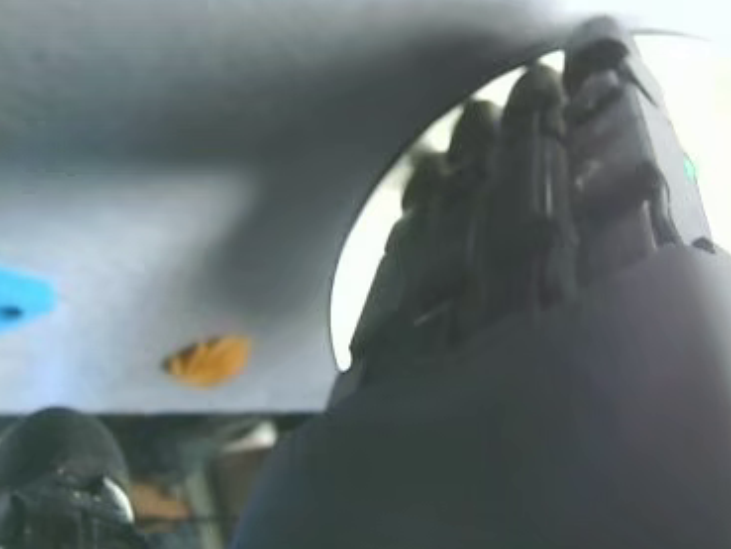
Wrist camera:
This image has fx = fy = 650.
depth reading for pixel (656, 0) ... 7.5 in.
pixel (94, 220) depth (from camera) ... 7.6 in.
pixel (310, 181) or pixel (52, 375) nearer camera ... Pixel (310, 181).
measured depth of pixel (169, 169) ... 7.2 in.
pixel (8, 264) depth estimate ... 7.9 in.
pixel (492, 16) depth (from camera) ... 6.7 in.
